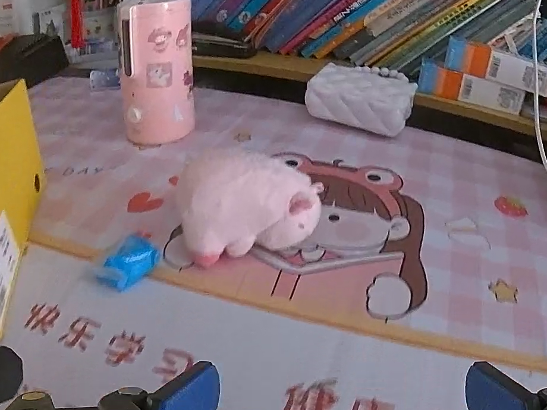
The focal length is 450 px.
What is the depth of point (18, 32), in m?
0.679
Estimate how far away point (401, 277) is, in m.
0.337
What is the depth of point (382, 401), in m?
0.253
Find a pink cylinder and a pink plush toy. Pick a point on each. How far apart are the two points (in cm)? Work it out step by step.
Pink cylinder: at (156, 24), depth ~ 37.1 cm
Pink plush toy: at (238, 198), depth ~ 29.4 cm
Gap in the image plane ~ 22.6 cm
Depth gap = 37.1 - 29.4 = 7.7 cm
Total distance = sqrt(gap in the image plane**2 + depth gap**2) = sqrt(22.6**2 + 7.7**2) = 23.9 cm
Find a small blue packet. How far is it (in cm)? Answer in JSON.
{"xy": [133, 257], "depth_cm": 28.9}
